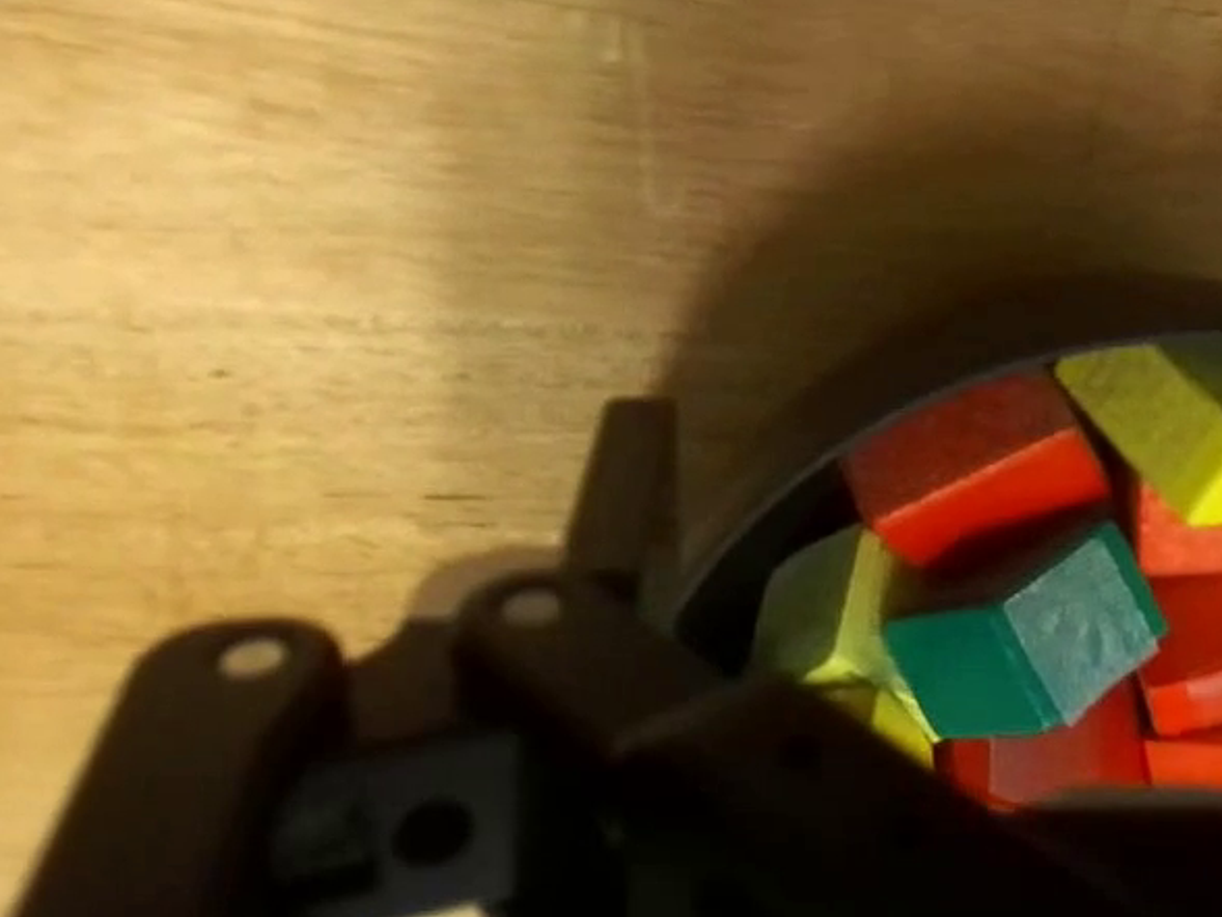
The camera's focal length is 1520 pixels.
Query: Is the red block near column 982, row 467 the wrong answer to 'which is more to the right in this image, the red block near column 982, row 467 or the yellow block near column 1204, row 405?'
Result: yes
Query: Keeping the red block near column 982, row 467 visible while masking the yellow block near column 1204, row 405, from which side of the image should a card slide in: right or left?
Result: right
